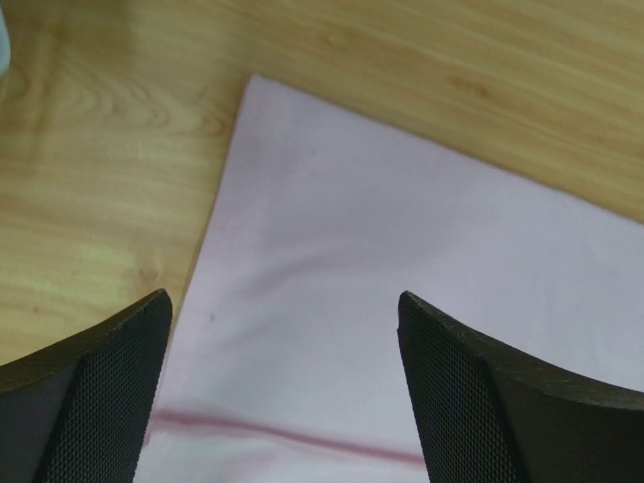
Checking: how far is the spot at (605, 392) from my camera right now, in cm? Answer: 7.3
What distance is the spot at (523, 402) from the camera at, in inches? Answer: 2.9
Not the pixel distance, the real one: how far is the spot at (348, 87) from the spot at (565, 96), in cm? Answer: 12.7
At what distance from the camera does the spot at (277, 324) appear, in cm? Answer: 27.3
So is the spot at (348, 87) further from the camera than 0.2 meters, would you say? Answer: yep
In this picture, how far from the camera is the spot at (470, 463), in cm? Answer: 9.3
